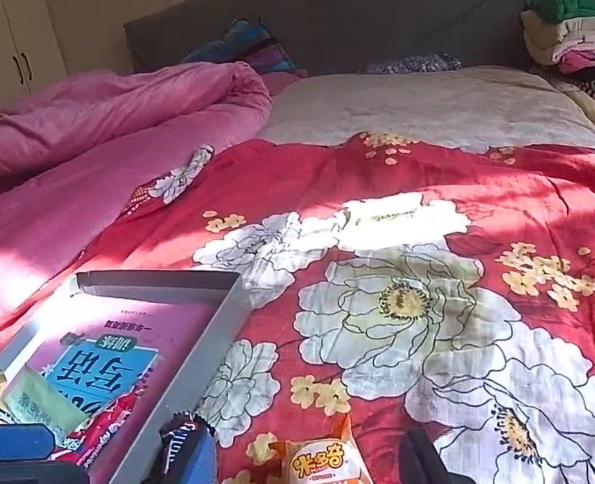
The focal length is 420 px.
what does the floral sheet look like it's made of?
fabric, probably cotton

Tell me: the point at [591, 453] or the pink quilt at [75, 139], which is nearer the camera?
The point at [591, 453]

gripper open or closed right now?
open

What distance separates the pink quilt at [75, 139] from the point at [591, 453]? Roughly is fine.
93 centimetres

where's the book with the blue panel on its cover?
in the grey box on the left

